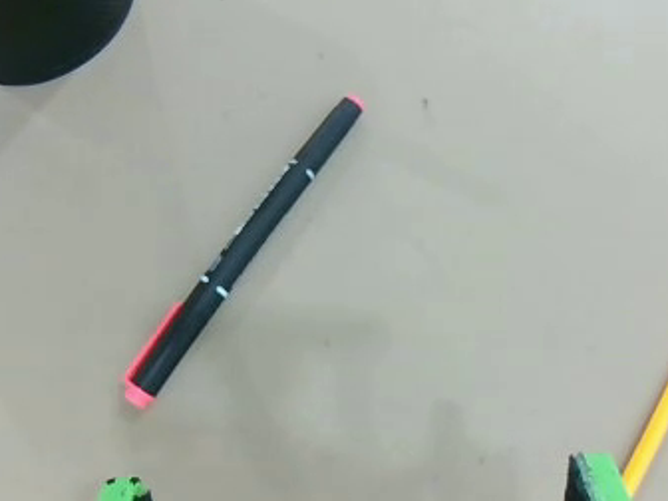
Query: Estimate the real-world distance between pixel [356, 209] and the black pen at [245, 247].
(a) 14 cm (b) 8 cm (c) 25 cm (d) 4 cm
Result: (d)
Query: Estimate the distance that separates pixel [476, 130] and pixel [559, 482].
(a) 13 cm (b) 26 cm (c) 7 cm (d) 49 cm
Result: (a)
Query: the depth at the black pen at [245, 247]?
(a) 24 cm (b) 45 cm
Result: (a)
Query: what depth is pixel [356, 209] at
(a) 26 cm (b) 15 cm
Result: (a)
